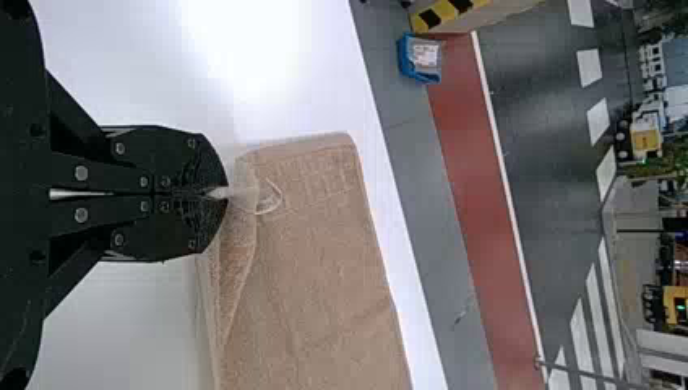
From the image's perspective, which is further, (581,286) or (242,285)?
(581,286)

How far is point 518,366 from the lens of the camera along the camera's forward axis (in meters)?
2.75

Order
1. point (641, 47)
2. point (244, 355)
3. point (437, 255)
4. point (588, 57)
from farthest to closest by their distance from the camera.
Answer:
point (641, 47) > point (588, 57) > point (437, 255) > point (244, 355)

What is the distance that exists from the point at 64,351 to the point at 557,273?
4262 millimetres

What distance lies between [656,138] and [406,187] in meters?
7.40

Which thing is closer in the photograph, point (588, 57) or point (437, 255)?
point (437, 255)

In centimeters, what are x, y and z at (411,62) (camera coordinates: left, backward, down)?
(-36.3, -189.5, -70.7)

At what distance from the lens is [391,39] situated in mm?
1903

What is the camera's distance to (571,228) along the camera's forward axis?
13.870 ft

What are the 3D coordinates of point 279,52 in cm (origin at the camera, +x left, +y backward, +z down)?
(7.1, -38.5, -15.5)

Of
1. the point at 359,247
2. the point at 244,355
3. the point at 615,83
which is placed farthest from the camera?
the point at 615,83

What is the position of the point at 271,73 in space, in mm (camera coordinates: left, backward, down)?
(78, -377, -128)

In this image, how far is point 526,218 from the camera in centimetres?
316.7

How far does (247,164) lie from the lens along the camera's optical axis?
1.089ft

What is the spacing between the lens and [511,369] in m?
2.65

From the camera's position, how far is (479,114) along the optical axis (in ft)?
8.63

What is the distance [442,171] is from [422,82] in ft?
1.80

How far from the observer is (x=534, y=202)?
334.6cm

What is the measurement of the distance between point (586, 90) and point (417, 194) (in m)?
5.23

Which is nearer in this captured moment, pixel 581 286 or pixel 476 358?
pixel 476 358

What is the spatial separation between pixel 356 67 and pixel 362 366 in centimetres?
37.2

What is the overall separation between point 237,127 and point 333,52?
17.4 cm

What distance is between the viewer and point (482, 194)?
2.55 m
